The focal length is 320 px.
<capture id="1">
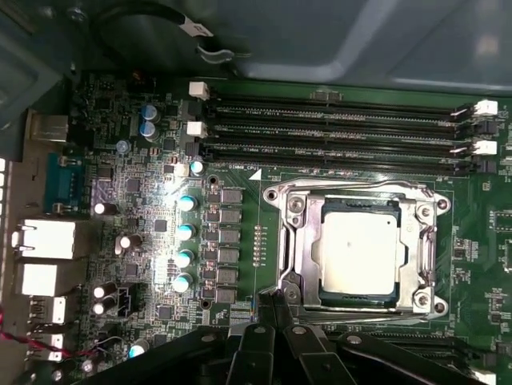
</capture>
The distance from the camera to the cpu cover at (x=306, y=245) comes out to 16.5 centimeters.
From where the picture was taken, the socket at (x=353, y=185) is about 17.1 centimeters away.
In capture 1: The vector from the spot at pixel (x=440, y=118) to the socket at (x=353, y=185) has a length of 6.1 centimeters.
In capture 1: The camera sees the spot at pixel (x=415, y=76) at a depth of 16.2 centimeters.
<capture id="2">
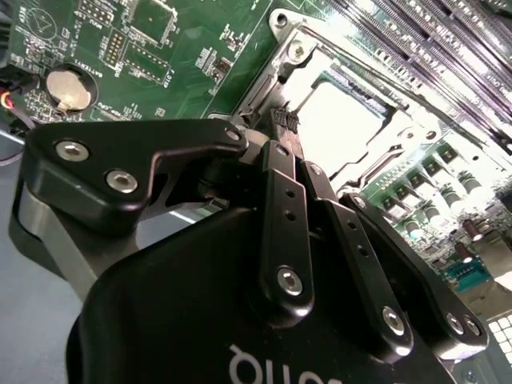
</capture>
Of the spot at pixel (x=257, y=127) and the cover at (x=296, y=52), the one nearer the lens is the cover at (x=296, y=52).
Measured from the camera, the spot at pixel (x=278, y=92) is 14.3 centimeters away.
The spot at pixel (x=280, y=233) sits 8.0 centimeters from the camera.
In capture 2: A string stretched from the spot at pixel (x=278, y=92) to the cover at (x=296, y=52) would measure 1.9 centimeters.
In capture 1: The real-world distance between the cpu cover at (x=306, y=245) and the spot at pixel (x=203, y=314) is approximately 6.6 centimeters.
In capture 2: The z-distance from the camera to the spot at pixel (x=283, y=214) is 8.8 centimeters.
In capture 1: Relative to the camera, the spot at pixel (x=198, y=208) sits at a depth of 17.1 centimeters.
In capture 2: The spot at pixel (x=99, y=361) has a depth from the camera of 5.0 centimeters.
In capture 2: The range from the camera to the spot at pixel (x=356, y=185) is 17.7 centimeters.
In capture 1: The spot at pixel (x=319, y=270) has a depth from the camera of 16.4 centimeters.
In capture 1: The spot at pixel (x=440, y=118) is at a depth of 17.3 centimeters.
